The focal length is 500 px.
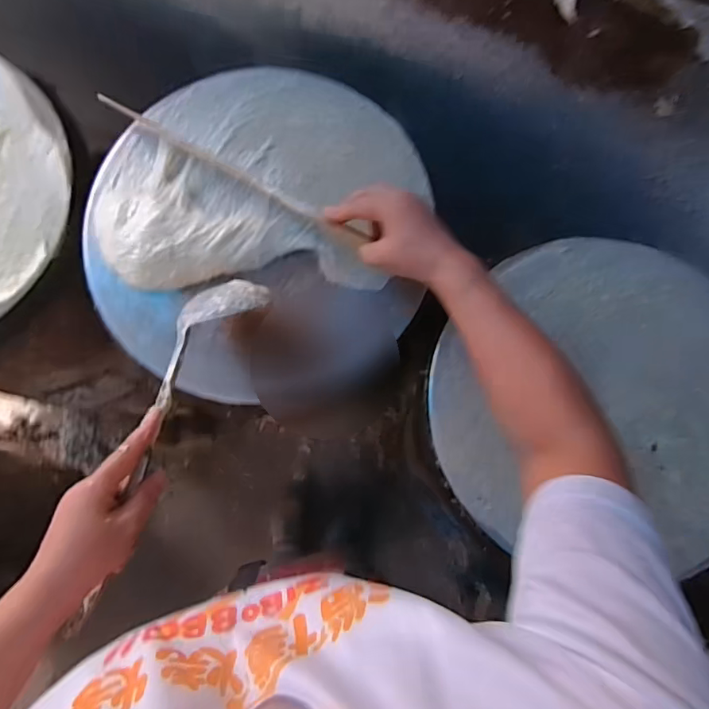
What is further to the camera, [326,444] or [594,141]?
[326,444]

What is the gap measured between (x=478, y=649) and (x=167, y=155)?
0.564 m

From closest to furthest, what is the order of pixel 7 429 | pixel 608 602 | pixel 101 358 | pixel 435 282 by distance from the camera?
pixel 608 602 → pixel 435 282 → pixel 101 358 → pixel 7 429

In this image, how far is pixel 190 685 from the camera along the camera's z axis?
275 mm

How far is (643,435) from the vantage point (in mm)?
505

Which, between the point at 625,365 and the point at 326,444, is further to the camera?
the point at 326,444

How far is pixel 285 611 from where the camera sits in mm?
327

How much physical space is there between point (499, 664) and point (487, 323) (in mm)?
253

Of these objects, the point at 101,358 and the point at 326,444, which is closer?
the point at 101,358

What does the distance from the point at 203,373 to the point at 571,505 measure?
0.383 metres

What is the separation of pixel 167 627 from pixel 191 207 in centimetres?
40.4

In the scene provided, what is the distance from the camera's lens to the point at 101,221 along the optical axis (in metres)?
0.559

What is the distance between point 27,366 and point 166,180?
12.42 inches

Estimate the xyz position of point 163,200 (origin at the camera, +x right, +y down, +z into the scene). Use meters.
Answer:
(-0.201, -0.161, 0.556)

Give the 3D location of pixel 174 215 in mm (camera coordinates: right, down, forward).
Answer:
(-187, -143, 547)

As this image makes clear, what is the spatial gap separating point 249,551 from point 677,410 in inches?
45.23

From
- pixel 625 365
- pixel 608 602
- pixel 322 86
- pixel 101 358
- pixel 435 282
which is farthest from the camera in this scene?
pixel 101 358

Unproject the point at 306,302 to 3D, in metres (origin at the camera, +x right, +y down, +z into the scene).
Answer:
(-0.050, -0.054, 0.542)

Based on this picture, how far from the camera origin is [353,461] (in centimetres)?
135.0

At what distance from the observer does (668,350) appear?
0.525 m

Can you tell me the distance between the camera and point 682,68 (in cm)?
49.6

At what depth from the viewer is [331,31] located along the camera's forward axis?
670 millimetres

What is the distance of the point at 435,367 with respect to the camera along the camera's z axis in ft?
1.762
